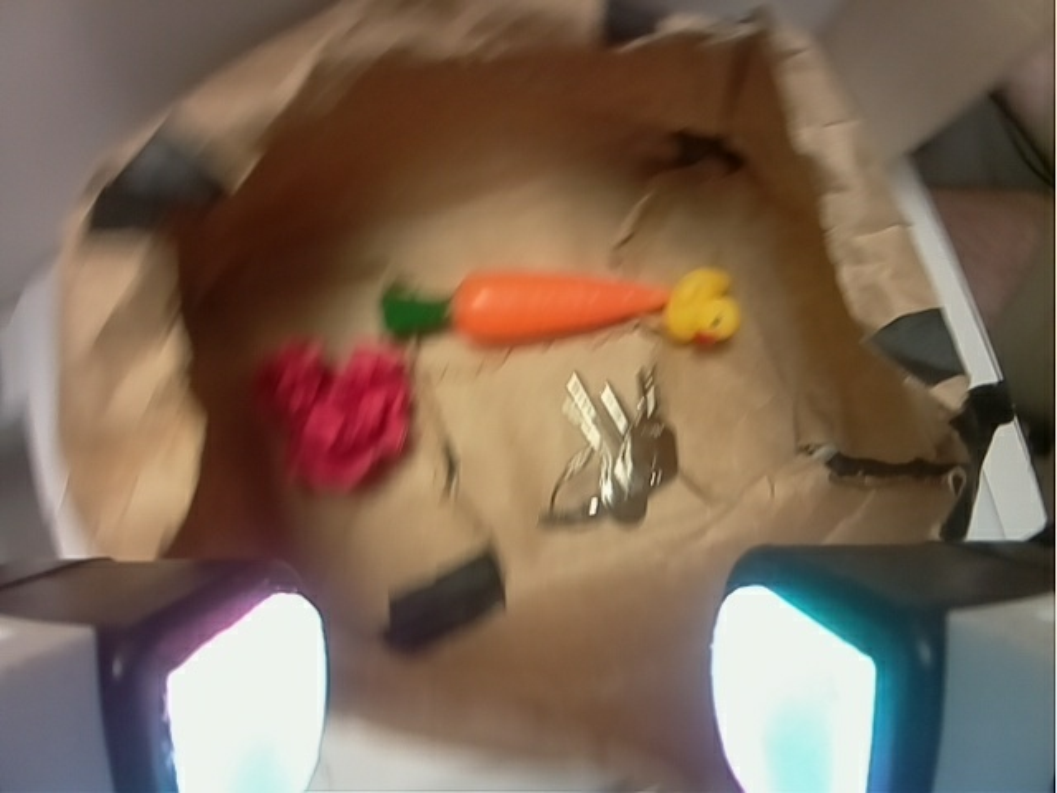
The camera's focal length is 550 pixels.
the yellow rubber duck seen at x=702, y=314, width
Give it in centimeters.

2.9 centimeters

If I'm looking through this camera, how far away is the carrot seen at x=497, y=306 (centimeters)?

22.4 centimeters

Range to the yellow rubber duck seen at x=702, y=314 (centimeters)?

22.5 centimeters

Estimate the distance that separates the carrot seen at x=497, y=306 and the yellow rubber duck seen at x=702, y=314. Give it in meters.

0.085 meters

